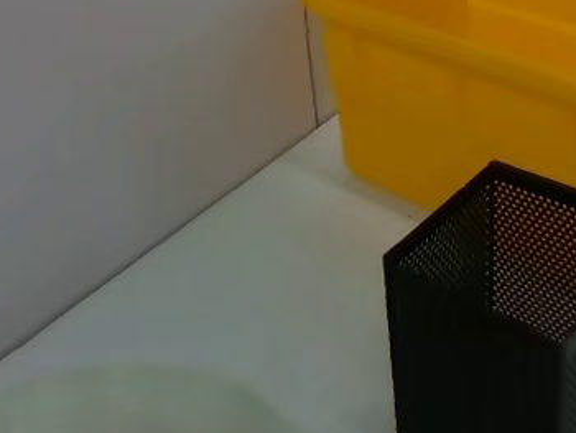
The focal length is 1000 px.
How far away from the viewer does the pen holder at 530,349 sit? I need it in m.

0.329 metres

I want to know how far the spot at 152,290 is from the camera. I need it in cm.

52.0 centimetres

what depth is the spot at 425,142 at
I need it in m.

0.510 metres

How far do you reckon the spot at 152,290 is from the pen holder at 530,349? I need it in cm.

24.3 centimetres

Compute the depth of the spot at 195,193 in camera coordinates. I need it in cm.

56.0 centimetres

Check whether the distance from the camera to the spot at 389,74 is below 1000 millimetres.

yes

